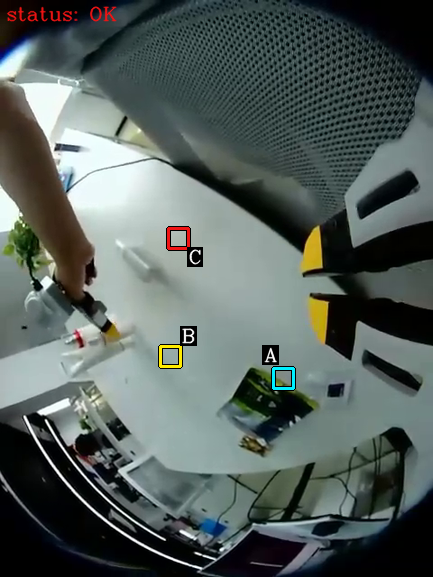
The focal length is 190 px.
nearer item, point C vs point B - point C
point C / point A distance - 24.8 centimeters
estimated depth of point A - 22.3 centimeters
